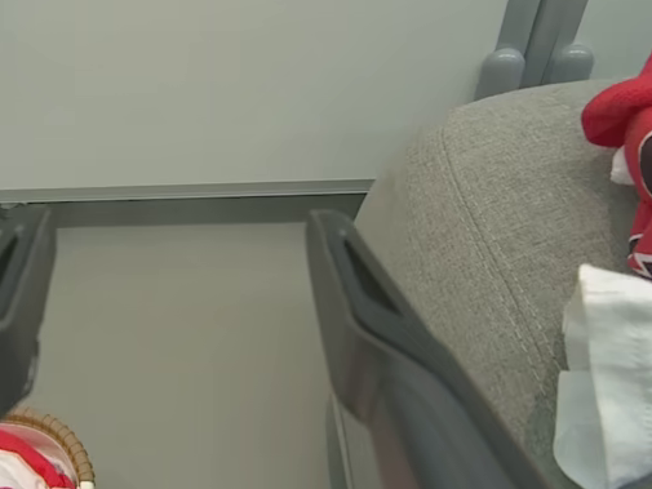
I'm trying to figure out if pixel (149,115) or the grey seat at (493,203) is closer to the camera. Which? -> grey seat at (493,203)
does pixel (531,154) sit further than 62 cm away from the lens
(yes/no) -> no
What distance separates pixel (324,181) from the camera? (in centimetres) Leave out the unit. -> 74.0
